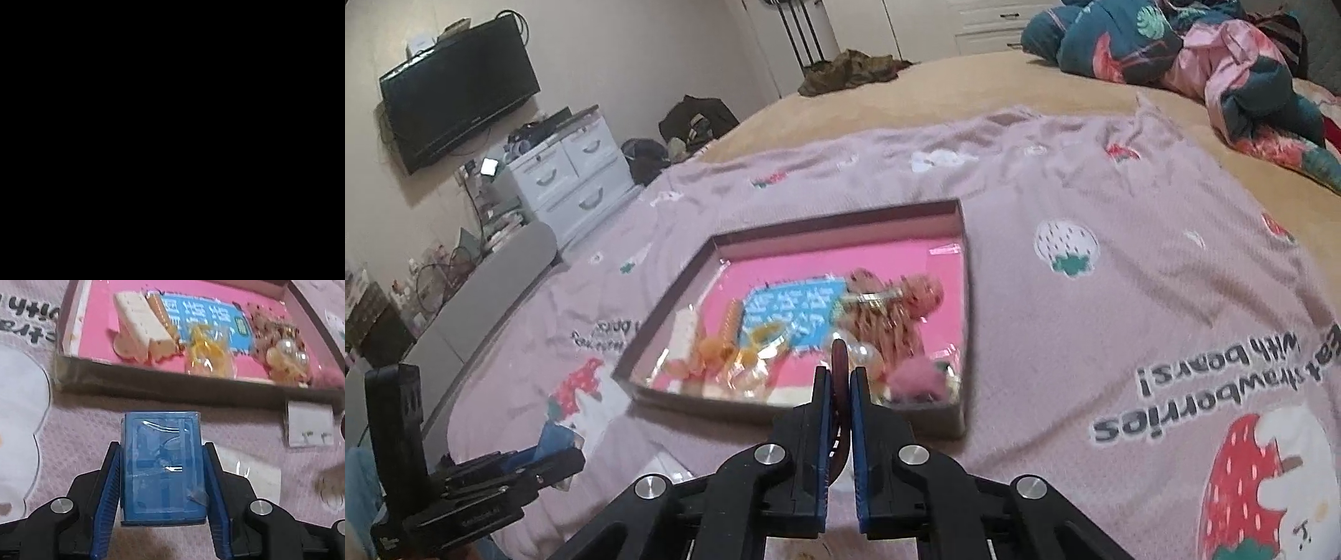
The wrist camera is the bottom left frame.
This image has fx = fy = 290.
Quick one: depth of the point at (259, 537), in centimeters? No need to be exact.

7 centimeters

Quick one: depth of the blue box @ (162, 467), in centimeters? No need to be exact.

10 centimeters

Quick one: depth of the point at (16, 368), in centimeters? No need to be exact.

21 centimeters

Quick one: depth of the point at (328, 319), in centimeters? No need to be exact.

40 centimeters

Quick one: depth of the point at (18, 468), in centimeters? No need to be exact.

16 centimeters

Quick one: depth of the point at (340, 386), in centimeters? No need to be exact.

27 centimeters

